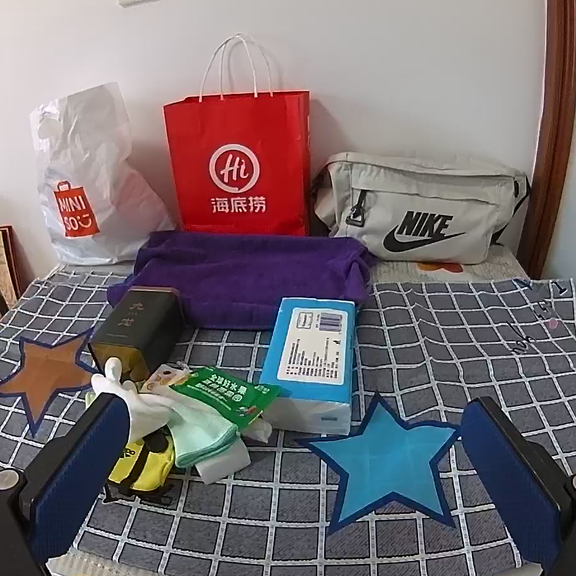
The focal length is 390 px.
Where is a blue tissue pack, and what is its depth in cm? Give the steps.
Position in the image: (311, 356)
Edges: (263, 363), (353, 368)
Apparent span = √((353 - 263)² + (368 - 363)²) = 90 px
Physical span ≈ 9.1 cm
Depth = focal length · physical span / apparent span = 390 · 9.1 / 90 = 39.4 cm
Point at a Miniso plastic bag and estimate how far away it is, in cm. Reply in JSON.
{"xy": [99, 207], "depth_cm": 58.3}
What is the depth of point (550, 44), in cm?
53.8
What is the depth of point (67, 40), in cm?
59.4
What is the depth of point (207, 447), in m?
0.319
